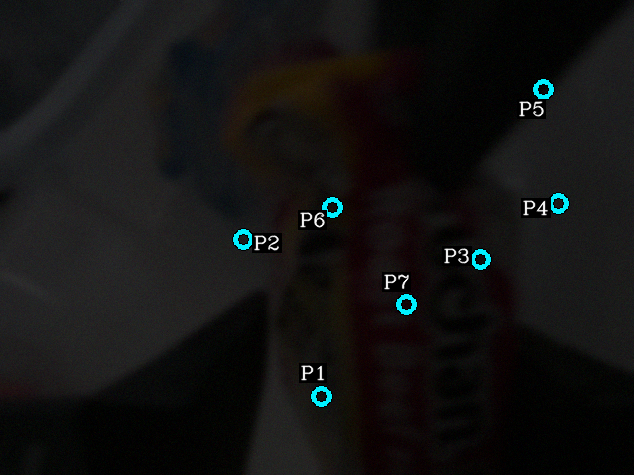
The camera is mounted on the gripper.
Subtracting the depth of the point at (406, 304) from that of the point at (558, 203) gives 13.7 centimetres.
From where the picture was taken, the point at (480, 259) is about 6.2 centimetres away.
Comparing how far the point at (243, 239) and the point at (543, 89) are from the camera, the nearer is the point at (543, 89).
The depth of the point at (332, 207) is 6.4 centimetres.
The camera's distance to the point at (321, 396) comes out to 7.4 centimetres.
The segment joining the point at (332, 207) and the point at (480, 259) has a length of 2.3 centimetres.
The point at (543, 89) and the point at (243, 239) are 21.8 centimetres apart.
